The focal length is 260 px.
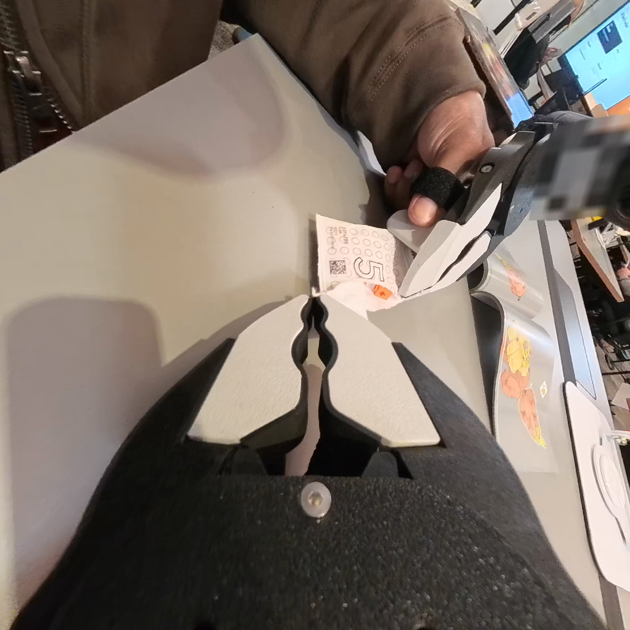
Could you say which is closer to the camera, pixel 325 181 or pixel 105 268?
pixel 105 268

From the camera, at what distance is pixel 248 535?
45 mm

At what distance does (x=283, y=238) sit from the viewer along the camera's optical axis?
18.1 centimetres

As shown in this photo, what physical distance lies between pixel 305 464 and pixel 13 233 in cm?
16.6

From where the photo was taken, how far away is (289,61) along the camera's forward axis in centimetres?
23.7

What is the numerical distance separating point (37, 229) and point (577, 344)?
0.712m

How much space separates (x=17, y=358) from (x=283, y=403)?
0.103 m

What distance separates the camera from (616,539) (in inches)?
12.64

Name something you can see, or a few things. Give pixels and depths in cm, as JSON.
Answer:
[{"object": "pale table", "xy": [170, 221], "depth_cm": 14.2}, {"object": "small orange brick", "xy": [380, 293], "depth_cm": 18.7}, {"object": "white tray", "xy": [606, 477], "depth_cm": 34.7}]

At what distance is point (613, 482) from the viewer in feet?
1.164

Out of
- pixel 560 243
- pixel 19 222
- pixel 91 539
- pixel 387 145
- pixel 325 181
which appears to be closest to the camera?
pixel 91 539

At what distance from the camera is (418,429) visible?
0.221ft

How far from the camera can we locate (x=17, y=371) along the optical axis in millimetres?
95

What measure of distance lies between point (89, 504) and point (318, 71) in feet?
1.063

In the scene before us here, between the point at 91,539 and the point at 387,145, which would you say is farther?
the point at 387,145

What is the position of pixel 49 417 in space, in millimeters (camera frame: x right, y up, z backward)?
(-97, -37, -96)

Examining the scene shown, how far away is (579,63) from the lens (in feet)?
13.034

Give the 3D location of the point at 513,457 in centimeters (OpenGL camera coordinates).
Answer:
(19.0, -13.7, -25.4)
